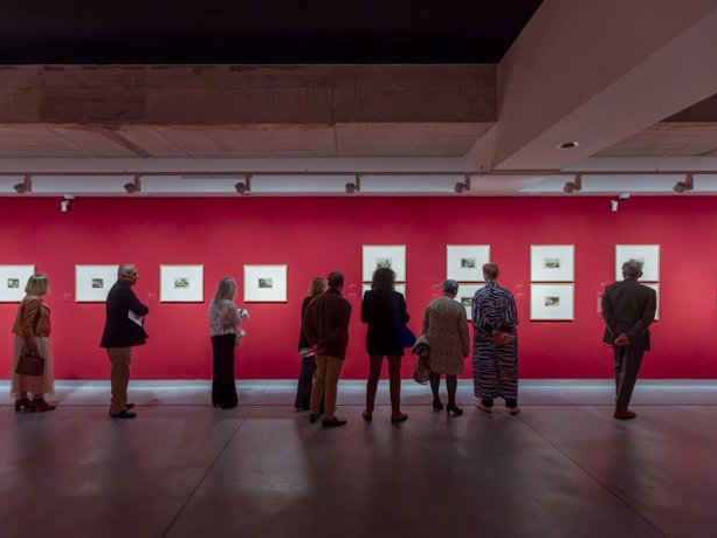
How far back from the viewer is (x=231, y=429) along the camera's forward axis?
5.15m

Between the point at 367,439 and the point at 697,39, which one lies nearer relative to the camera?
the point at 697,39

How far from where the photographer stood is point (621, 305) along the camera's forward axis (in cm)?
547

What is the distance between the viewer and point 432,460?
4.24 metres

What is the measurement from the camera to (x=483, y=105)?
4.68 metres

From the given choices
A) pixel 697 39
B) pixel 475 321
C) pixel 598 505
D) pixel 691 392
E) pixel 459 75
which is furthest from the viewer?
pixel 691 392

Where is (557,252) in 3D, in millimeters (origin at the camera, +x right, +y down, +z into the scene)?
(3243, -276, 7231)

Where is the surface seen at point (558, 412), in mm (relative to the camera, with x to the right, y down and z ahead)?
(2626, 1881, 5822)

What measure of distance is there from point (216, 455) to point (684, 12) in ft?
15.9

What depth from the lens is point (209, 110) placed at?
15.1ft

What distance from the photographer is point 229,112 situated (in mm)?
4621

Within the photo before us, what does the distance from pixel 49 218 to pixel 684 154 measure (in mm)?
9956

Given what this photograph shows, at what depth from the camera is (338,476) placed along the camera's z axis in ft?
12.8

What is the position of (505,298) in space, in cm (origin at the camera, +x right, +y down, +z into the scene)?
(187, 38, 563)

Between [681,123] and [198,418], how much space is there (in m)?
6.52

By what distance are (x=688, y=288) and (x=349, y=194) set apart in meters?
5.73

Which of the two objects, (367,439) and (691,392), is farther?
(691,392)

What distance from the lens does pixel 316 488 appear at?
3.70 m

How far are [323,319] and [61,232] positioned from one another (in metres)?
5.05

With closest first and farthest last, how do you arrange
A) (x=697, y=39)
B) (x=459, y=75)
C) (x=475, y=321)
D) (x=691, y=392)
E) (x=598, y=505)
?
(x=697, y=39) → (x=598, y=505) → (x=459, y=75) → (x=475, y=321) → (x=691, y=392)

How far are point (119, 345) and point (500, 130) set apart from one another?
201 inches

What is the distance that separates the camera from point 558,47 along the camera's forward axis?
11.1 ft

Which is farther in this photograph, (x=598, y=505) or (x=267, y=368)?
(x=267, y=368)
